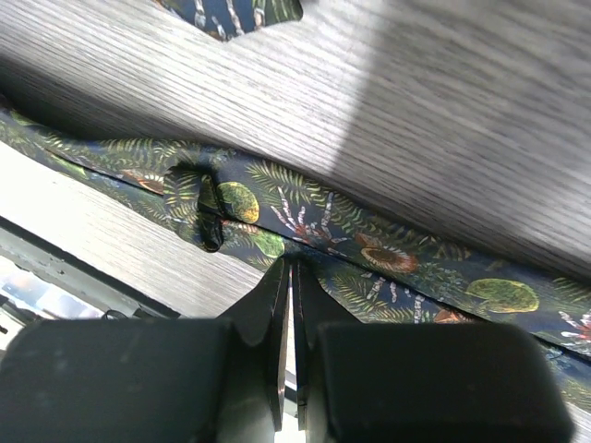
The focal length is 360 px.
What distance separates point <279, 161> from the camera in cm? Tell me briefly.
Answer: Estimated at 11.1 centimetres.
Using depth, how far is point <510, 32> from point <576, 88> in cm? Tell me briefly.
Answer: About 1.6 centimetres, straight-line.
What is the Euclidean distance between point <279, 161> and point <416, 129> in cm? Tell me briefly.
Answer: 4.3 centimetres
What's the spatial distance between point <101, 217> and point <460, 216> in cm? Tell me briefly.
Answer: Roughly 19.5 centimetres in a straight line.
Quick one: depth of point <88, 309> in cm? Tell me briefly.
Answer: Looks like 44.2 centimetres.
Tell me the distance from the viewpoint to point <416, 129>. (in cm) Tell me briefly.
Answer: About 8.4 centimetres.
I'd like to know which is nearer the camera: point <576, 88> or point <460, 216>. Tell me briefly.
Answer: point <576, 88>
